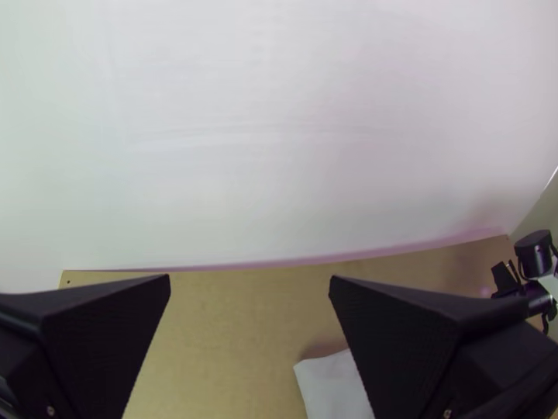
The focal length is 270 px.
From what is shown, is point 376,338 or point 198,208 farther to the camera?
point 198,208

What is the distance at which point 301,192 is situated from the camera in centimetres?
38.7

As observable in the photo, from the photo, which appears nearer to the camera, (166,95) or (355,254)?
(166,95)

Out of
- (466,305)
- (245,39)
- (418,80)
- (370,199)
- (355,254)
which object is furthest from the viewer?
(355,254)

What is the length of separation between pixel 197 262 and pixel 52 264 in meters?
0.325

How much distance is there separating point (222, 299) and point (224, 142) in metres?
0.271

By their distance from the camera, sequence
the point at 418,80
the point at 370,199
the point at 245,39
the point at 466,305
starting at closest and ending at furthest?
the point at 466,305
the point at 245,39
the point at 418,80
the point at 370,199

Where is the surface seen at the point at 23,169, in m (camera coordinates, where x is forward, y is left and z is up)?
(0.245, 0.357, 0.060)

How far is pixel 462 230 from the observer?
57.8 centimetres

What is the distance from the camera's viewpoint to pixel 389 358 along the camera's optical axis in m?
0.065

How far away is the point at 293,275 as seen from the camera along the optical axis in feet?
1.592

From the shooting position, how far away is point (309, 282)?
1.572 ft

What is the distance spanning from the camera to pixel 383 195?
42.5 cm

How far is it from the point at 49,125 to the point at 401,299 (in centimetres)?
36.9

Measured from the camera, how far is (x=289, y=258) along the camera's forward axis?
19.75 inches

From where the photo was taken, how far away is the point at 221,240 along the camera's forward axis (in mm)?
434

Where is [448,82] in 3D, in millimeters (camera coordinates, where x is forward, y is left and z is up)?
(283, -238, 172)

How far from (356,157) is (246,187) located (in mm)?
157

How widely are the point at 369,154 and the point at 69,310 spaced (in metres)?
0.370

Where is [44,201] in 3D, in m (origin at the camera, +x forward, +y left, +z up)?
(0.292, 0.354, 0.014)

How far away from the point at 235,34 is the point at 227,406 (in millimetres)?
474

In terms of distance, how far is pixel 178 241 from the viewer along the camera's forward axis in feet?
1.374
